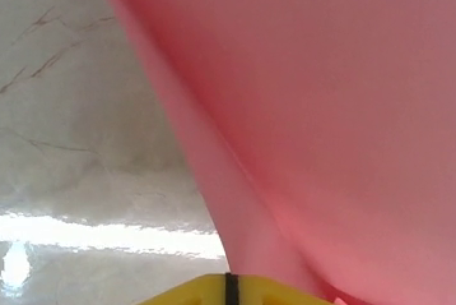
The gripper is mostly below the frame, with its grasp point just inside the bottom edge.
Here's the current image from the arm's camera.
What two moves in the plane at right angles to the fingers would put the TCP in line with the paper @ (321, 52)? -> Right by 0.9 inches, up by 1.2 inches
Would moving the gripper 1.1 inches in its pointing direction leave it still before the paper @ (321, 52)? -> Yep
